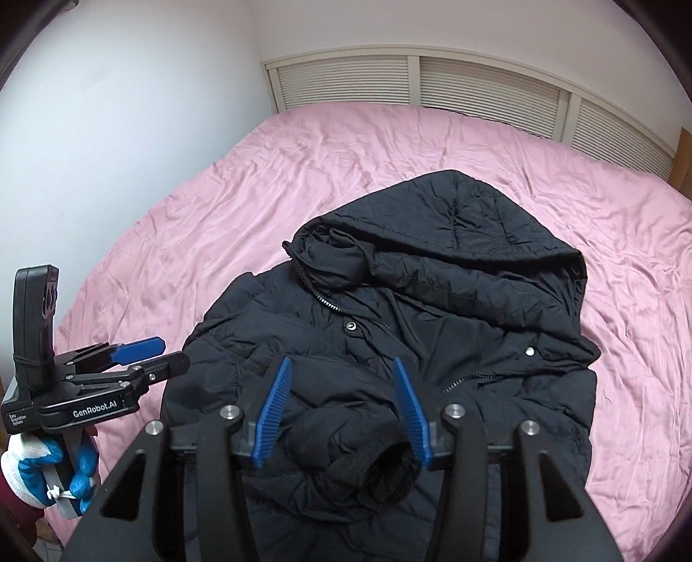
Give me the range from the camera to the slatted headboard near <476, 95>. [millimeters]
about 825 millimeters
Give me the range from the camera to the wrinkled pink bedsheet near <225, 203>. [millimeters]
about 553 millimeters
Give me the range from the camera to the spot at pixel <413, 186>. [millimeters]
about 427 millimeters
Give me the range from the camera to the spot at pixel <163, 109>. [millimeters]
about 673 millimeters
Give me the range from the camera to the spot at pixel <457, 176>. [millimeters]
about 427 millimeters
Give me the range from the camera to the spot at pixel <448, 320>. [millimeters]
about 289 millimeters
